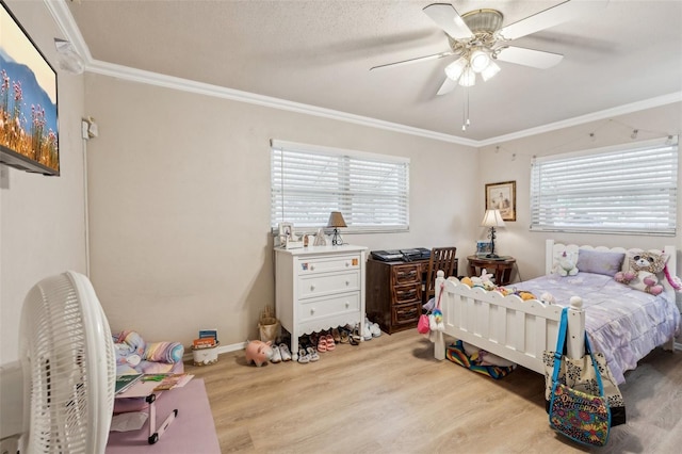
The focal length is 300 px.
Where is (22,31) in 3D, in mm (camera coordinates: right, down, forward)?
(-1187, -729, 1112)

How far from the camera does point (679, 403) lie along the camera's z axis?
6.56 ft

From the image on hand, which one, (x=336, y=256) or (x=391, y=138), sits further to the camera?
(x=391, y=138)

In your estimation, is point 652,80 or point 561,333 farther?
point 652,80

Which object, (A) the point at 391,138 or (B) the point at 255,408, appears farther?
(A) the point at 391,138

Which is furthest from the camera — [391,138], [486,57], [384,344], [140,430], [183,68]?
[391,138]

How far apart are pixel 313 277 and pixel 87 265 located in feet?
5.75

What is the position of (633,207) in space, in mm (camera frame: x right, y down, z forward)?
(3049, -205, 3107)

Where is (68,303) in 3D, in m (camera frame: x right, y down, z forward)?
(-0.52, 0.15, 0.57)

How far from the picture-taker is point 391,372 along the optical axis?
2449mm

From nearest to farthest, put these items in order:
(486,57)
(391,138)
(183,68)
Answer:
(486,57) < (183,68) < (391,138)

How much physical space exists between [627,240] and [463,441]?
2943 mm

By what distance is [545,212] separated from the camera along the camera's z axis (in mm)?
3814

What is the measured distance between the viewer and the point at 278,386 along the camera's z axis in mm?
2250

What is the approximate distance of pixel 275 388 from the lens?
222cm

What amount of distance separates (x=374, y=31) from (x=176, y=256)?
234cm

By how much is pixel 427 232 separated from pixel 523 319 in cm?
211

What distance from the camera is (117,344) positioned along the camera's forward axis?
227cm

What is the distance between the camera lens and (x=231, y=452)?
1609 millimetres

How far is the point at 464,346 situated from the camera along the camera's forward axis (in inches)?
102

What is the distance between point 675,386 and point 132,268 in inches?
169

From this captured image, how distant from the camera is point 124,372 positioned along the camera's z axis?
1.64 m

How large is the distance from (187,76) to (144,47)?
424 millimetres
